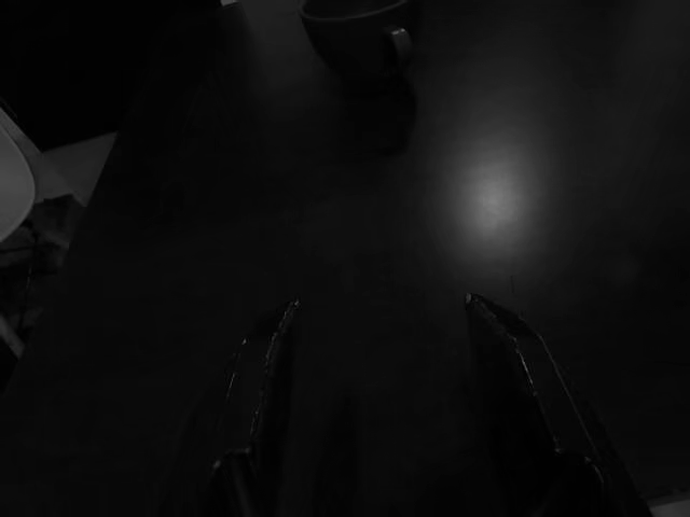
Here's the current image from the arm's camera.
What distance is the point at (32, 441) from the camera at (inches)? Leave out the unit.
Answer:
7.7
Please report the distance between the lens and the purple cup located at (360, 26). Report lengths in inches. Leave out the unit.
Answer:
11.5
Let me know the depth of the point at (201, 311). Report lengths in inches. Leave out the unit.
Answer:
8.9
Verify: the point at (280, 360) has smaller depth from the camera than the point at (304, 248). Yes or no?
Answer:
yes
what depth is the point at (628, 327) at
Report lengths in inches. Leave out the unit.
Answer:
6.6
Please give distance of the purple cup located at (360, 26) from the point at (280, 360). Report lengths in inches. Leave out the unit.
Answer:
10.5
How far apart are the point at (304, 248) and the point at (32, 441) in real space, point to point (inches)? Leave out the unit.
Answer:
6.0
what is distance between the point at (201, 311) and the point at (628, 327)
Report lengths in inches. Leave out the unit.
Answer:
7.6
